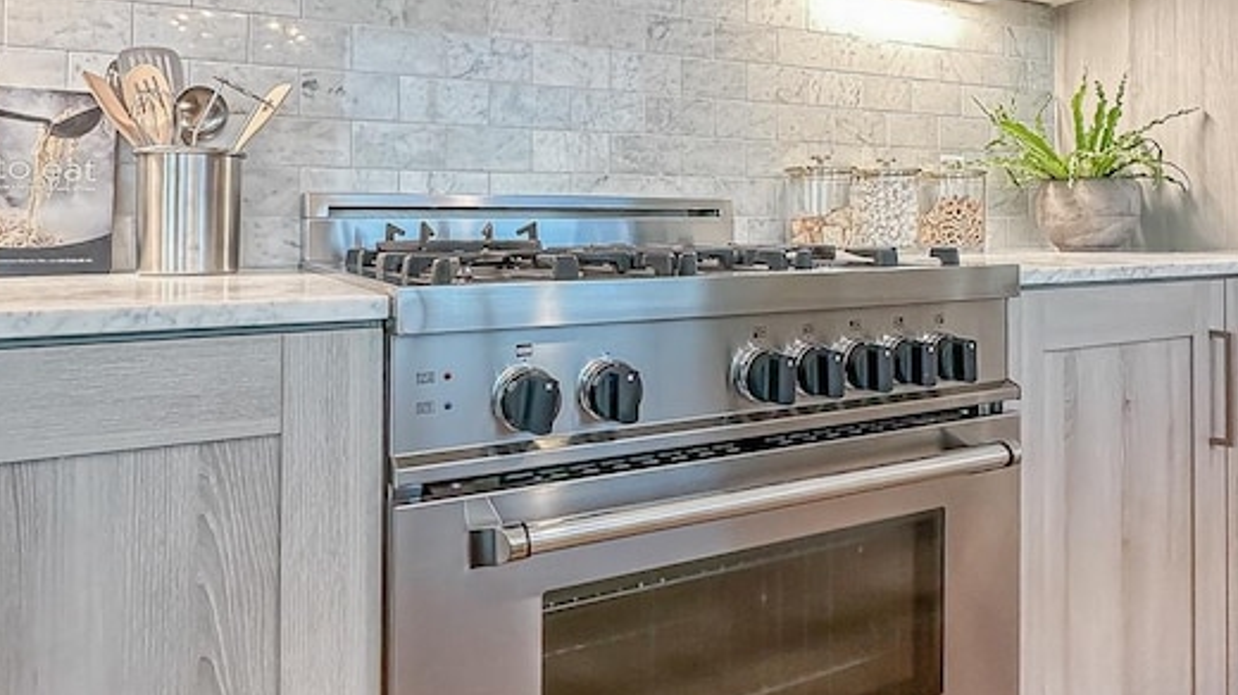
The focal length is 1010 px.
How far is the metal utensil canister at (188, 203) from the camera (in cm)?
138.8
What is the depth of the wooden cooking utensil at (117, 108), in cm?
140.3
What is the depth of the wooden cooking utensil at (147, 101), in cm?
143.4
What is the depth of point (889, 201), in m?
1.947
